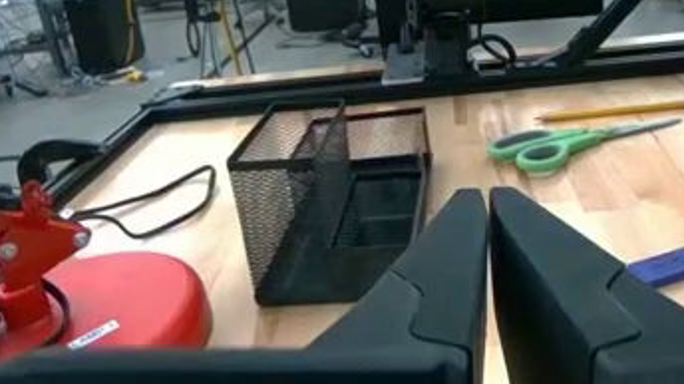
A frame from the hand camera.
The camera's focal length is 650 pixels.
Is the Euclidean distance from the gripper fingertips to the scissors at (537, 148) at most 1000 millimeters? Write 1 for yes and 0 for no. 1
The small white sticker at (110, 327) left or right of gripper? left
What is the depth of the scissors at (537, 148) relative to the small white sticker at (110, 327), as seen from the camera: farther or closer? farther
